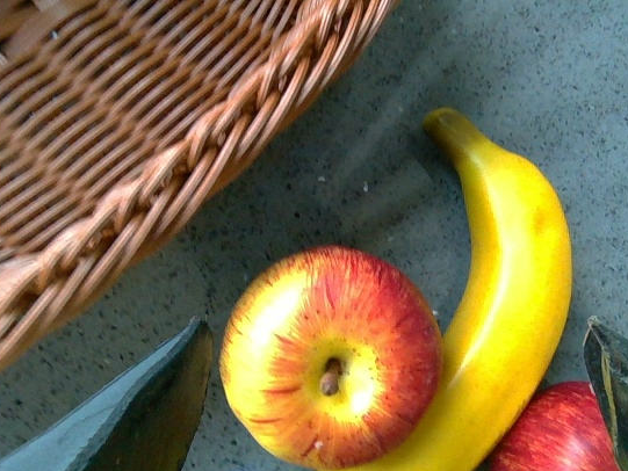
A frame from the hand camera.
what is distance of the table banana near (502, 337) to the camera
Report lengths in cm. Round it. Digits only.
18
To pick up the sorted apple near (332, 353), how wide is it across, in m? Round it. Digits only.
0.07
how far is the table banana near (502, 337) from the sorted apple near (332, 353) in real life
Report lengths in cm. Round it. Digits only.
7
